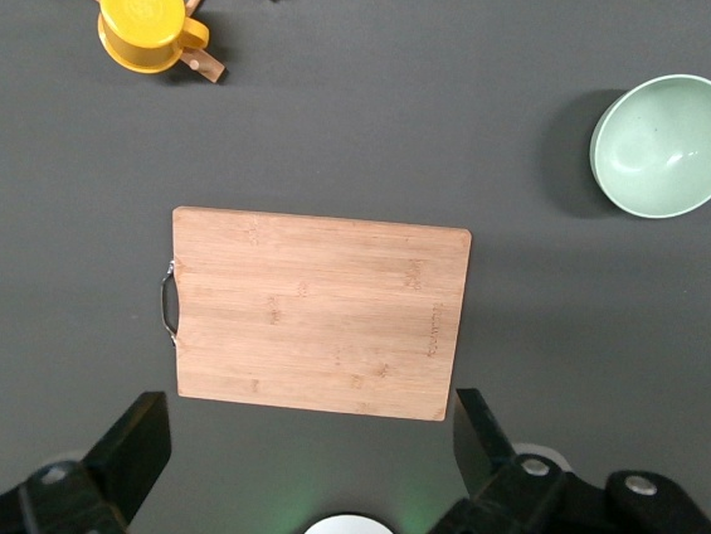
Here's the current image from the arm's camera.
> To reach the wooden cutting board at pixel (310, 312), which vertical direction in the picture must the green bowl at pixel (668, 140) travel?
Down
> right or left: where does the green bowl at pixel (668, 140) have to go to get to the wooden cutting board at pixel (310, 312)?
Left
> Quick check: is the wooden cutting board at pixel (310, 312) less than 41 cm wide? Return a boolean.
True
